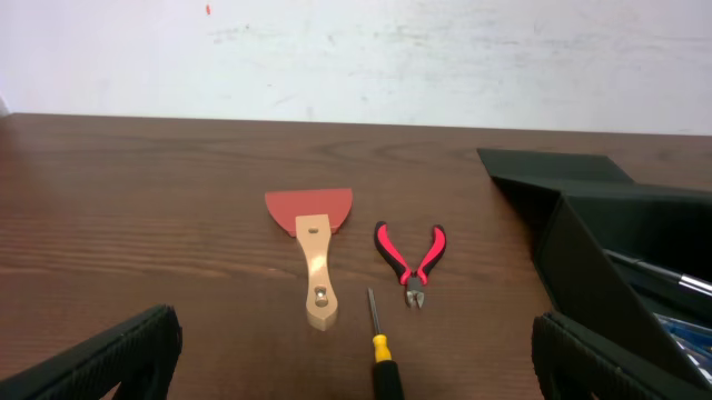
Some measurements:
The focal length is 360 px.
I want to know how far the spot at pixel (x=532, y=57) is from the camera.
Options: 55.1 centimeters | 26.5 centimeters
55.1 centimeters
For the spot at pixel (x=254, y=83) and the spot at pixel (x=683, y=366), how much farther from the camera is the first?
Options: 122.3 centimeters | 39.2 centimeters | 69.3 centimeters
39.2 centimeters
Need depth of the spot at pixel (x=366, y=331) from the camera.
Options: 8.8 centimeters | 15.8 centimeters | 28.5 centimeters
28.5 centimeters
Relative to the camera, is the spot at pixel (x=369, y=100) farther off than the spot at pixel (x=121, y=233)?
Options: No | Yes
Yes
